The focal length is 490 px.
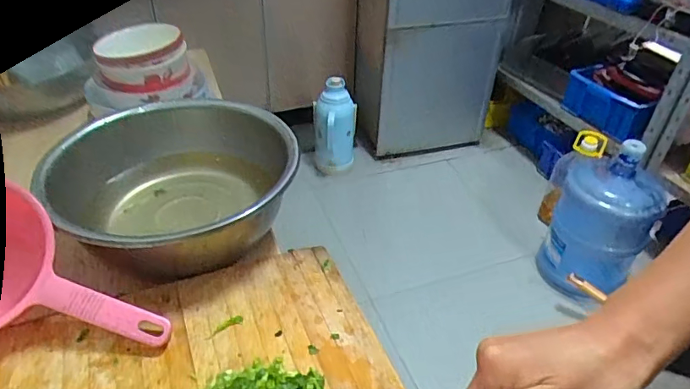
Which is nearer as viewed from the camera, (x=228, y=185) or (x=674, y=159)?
(x=228, y=185)

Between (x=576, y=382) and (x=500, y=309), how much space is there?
1.27m

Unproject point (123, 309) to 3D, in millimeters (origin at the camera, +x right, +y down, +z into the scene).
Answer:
(-204, 106, 451)

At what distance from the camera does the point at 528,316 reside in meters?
1.42

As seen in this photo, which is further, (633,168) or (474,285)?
(474,285)

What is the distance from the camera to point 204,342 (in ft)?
1.52

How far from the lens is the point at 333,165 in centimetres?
182.6

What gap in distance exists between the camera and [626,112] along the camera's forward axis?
1599 millimetres

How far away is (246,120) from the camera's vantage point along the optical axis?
663 millimetres

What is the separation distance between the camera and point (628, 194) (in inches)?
51.88

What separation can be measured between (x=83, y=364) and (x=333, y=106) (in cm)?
135.4

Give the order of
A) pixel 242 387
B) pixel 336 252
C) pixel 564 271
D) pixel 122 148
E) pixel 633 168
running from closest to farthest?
pixel 242 387 → pixel 122 148 → pixel 633 168 → pixel 564 271 → pixel 336 252

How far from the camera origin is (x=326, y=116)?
171.0 cm

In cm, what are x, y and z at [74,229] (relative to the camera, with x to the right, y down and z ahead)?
(-25.3, 3.3, 45.8)

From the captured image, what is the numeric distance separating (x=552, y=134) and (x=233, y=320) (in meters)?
1.90

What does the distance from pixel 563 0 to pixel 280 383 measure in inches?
78.28

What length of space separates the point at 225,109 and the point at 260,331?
0.32 m

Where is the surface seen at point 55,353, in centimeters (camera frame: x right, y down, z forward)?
(-26.6, 14.5, 44.9)

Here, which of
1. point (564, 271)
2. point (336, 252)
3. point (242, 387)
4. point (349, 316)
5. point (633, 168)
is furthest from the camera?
point (336, 252)

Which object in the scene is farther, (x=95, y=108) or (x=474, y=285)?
(x=474, y=285)

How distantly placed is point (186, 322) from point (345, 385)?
0.17 meters

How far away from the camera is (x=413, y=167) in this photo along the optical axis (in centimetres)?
188.8

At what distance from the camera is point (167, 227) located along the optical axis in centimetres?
60.1
